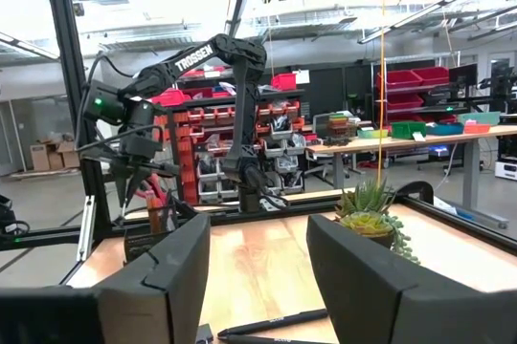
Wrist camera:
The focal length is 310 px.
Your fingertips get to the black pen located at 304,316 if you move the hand 8.2 centimeters right, 24.0 centimeters down and 19.6 centimeters forward.
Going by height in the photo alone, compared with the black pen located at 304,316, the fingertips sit higher.
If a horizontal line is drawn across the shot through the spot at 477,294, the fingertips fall above it.
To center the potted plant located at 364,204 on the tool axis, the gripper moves 21.0 centimeters right and 16.9 centimeters down.
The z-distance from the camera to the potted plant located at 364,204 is 50.5 centimeters.
